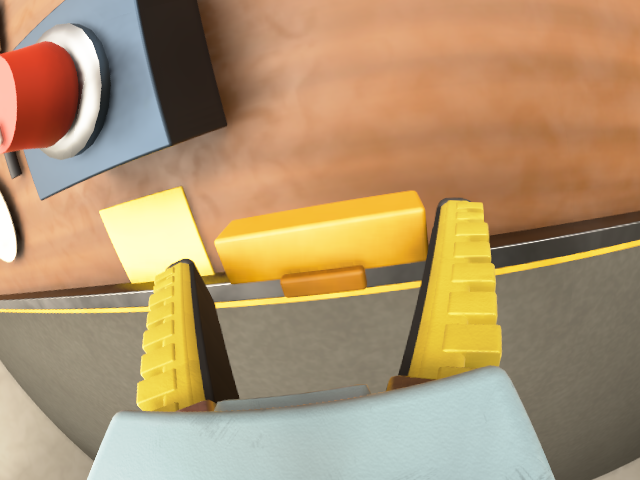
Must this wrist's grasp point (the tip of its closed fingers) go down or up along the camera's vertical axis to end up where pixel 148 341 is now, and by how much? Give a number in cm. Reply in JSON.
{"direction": "down", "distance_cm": 2.5}

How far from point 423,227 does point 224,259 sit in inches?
3.36

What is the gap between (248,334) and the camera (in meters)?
1.488

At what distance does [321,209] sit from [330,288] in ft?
0.113

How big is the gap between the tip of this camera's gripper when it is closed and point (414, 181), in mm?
120

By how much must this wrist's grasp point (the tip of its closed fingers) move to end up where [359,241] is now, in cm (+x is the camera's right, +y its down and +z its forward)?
(1.7, -0.7, -1.3)

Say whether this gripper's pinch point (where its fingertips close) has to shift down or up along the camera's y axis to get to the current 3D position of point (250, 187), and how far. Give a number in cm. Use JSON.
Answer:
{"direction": "up", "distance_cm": 4.8}

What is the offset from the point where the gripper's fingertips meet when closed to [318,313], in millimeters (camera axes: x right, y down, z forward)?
(-5, 310, 1232)

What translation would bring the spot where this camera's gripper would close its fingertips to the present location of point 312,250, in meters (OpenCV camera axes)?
(-0.001, -0.003, -0.009)

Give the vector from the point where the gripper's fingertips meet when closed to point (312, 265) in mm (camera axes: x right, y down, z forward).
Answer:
(-1, 3, -6)

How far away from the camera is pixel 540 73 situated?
173 mm

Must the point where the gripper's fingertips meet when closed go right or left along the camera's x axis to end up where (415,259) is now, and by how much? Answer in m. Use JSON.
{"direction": "right", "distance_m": 0.041}

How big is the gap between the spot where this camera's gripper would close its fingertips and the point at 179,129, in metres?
0.103

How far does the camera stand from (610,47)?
148 millimetres

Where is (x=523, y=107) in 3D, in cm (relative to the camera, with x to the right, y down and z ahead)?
(14.6, -9.5, 18.7)

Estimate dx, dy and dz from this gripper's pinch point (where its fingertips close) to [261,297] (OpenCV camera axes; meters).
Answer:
(-0.047, 0.040, 0.123)

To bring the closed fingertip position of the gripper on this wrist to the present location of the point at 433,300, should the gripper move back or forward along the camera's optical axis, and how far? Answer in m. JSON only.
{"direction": "back", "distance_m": 0.062}

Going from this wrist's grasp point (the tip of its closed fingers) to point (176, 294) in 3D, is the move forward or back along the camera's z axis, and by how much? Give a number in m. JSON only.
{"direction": "back", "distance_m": 0.028}

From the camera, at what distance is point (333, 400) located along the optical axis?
0.050 metres

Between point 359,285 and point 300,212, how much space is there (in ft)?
0.136
